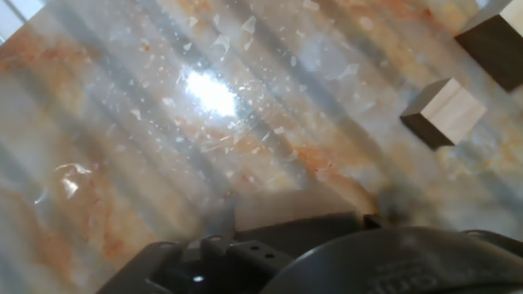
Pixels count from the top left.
Q1. the tiny cube at pixel (445, 111) broader than 2 centimetres
A1. Yes.

